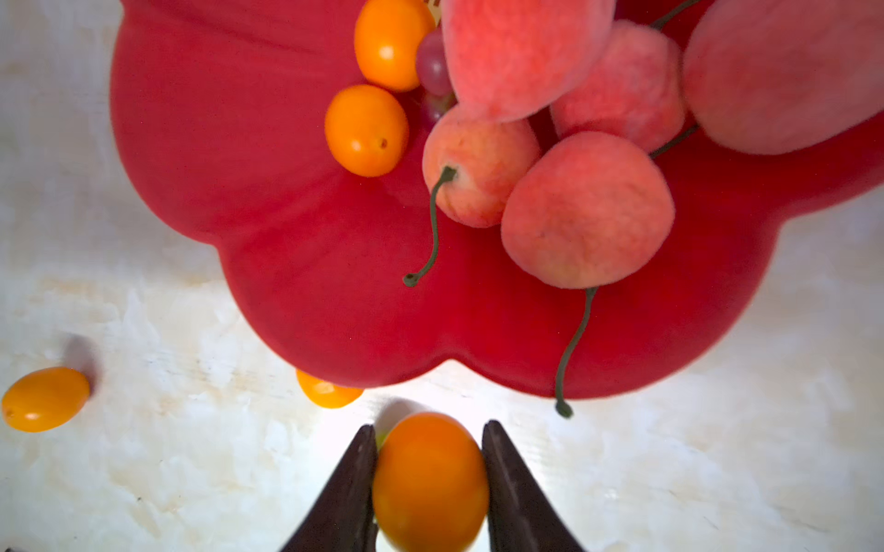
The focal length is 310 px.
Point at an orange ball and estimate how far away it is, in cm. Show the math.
Location: (366, 121)
Edges: (326, 113), (406, 147)
Span in pixels = √((406 − 326)² + (147 − 113)²) = 87 px
True span ≈ 3.2 cm
Depth = focal length × true span / span in pixels = 310 × 3.2 / 87 = 11.4 cm
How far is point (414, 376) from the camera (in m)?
0.093
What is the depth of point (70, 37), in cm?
18.4
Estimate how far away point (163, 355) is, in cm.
18.0
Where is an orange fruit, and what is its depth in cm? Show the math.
Location: (431, 478)
Edges: (373, 482), (487, 482)
Span in pixels = 487 − 373 = 114 px
True span ≈ 2.9 cm
Depth = focal length × true span / span in pixels = 310 × 2.9 / 114 = 7.9 cm
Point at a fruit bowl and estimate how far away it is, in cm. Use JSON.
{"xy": [228, 75], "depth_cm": 12.9}
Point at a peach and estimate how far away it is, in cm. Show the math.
Location: (590, 209)
Edges: (536, 163), (640, 267)
Span in pixels = √((640 − 536)² + (267 − 163)²) = 147 px
True span ≈ 3.7 cm
Depth = focal length × true span / span in pixels = 310 × 3.7 / 147 = 7.8 cm
